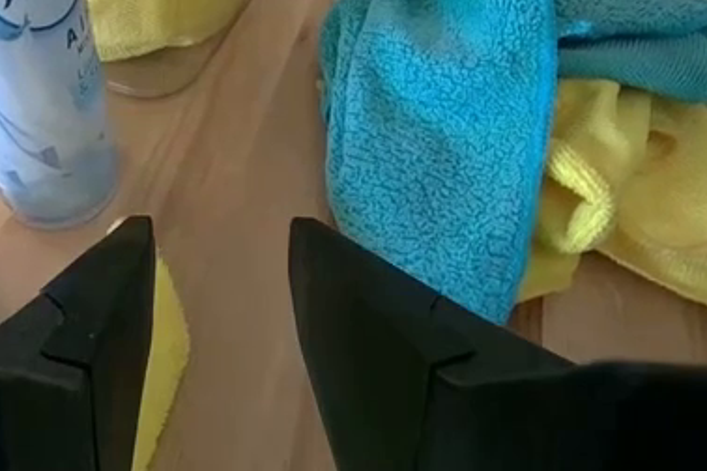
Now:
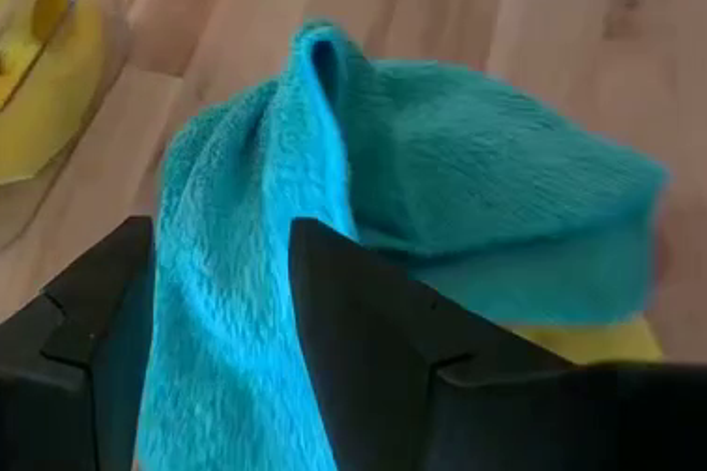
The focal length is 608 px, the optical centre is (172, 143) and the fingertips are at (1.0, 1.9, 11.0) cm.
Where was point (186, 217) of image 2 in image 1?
[379, 17]
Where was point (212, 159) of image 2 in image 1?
out of view
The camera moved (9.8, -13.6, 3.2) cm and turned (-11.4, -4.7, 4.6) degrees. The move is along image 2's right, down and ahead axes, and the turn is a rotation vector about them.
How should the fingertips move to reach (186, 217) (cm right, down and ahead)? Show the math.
Match in image 1: (379, 17)
Lens distortion: small
Corrected for the turn = (379, 17) rotated by (11.4, 4.7, -4.6) degrees = (436, -144)
Parallax in y = -144 − 217 = -361 px
Pixels from centre = -144 − 143 = -287 px
Depth = (focal length × move down − pixels from centre × move ahead) / parallax = (608 × (-13.6) − (-287) × 3.2) / (-361) = (-8268.8 − (-918.4)) / (-361) = -7350.4 / (-361) = 20.4 cm
Right of the camera = (x − centre x) × depth / focal length = (186 − 172) × 20.4 / 608 = 0.5 cm
Down from the camera = (y − centre y) × depth / focal length = (217 − 143) × 20.4 / 608 = 2.5 cm
Offset = (right, down, depth) − fingertips = (0.5, 2.5, 20.4) − (1.0, 1.9, 11.0) = (-0.5, 0.6, 9.4) cm
Would the fingertips close on that exact spot? no
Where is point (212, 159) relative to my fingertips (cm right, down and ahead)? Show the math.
Match in image 1: out of view, so can't triangulate
Depth ≈ 21.3 cm
Right of the camera = (x − centre x) × depth / focal length = (212 − 172) × 21.3 / 608 = 1.4 cm
Down from the camera = (y − centre y) × depth / focal length = (159 − 143) × 21.3 / 608 = 0.6 cm
Offset = (right, down, depth) − fingertips = (1.4, 0.6, 21.3) − (1.0, 1.9, 11.0) = (0.4, -1.3, 10.3) cm
Would the fingertips close on that exact spot? no
